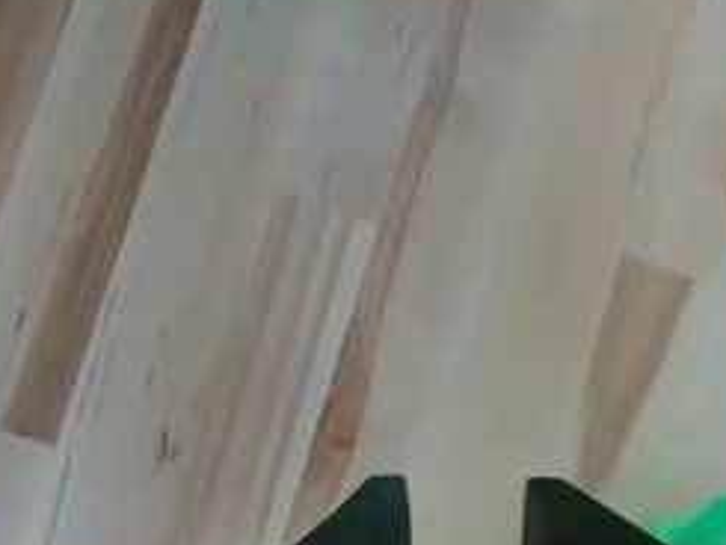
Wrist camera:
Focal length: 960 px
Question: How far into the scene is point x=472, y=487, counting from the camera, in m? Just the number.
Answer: 0.361

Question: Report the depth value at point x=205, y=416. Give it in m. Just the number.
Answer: 0.354

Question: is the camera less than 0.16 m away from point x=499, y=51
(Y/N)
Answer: N.

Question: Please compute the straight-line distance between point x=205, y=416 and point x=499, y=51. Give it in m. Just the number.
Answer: 0.181

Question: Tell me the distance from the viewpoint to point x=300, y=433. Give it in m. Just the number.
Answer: 0.356

